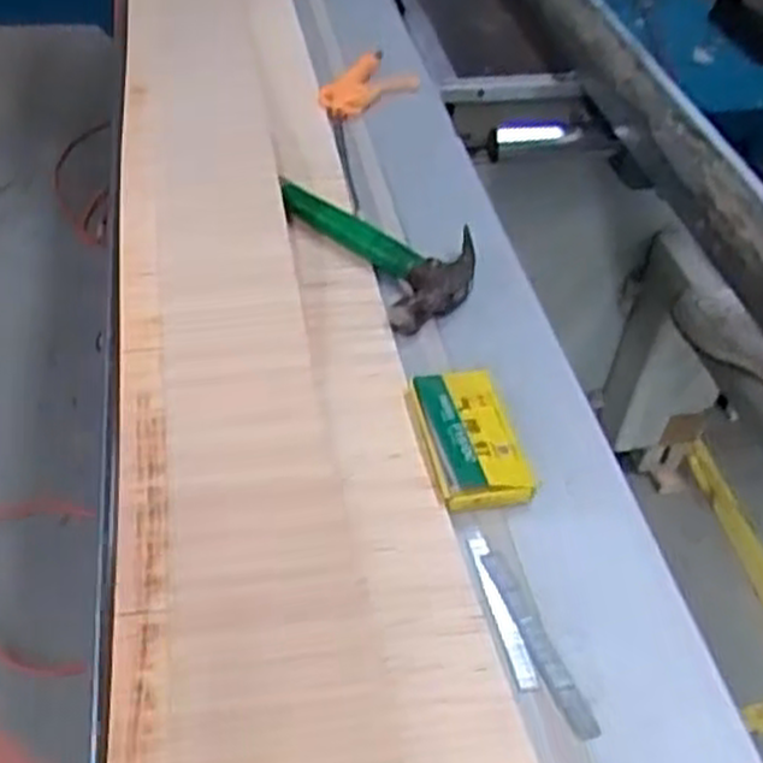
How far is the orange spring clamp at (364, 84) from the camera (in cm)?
111.9
